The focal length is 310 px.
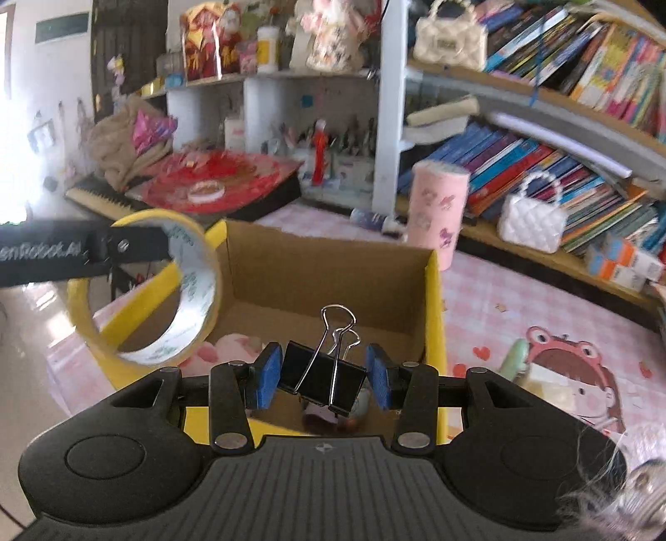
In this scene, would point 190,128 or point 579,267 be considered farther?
point 190,128

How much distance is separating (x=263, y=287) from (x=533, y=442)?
348 mm

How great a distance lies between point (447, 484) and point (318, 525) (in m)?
0.024

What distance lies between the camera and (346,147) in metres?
0.757

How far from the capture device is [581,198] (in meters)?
0.417

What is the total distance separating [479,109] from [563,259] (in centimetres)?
33.4

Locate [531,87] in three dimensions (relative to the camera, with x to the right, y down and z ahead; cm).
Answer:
(33.4, -30.2, 34.1)

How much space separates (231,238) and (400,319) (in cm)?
21.4

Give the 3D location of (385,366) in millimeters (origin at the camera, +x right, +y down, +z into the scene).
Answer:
(22, 31, 104)

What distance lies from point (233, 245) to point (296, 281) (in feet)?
0.280

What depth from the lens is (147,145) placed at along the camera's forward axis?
0.857 m

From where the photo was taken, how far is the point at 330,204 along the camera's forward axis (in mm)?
703

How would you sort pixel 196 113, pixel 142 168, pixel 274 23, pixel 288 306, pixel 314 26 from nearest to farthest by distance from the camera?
pixel 288 306 < pixel 314 26 < pixel 274 23 < pixel 142 168 < pixel 196 113

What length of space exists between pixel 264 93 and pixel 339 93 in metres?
0.220

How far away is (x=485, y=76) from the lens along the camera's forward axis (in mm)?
380

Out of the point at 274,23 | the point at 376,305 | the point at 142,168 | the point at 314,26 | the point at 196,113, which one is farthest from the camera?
the point at 196,113

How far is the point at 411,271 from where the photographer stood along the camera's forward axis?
12.07 inches

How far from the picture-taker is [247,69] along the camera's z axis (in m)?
0.675

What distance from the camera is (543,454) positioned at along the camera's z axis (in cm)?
4.3

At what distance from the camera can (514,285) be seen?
0.450 meters

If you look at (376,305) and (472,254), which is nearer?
(376,305)

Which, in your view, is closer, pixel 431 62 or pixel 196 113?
pixel 431 62

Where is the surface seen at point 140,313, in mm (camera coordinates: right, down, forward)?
(-149, 31, 224)
